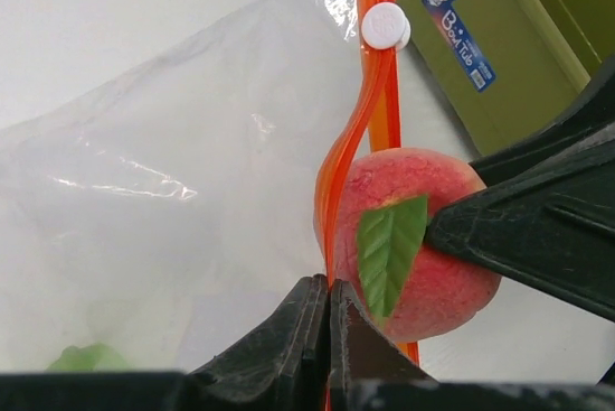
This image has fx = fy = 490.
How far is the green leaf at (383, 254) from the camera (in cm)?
15.5
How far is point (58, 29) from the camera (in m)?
0.395
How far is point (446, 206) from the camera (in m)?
0.153
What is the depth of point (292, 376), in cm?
7.7
